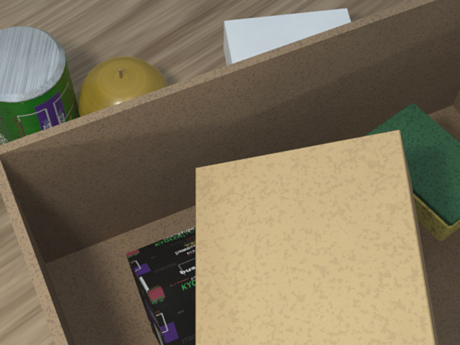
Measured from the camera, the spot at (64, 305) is 64.4 centimeters away.
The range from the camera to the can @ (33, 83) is 62.0 centimeters.
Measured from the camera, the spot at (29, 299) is 64.9 centimeters away.
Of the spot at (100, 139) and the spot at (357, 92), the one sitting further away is the spot at (357, 92).
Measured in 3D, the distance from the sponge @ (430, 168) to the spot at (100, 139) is 24.7 centimeters.
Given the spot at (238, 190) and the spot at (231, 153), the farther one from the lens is the spot at (231, 153).
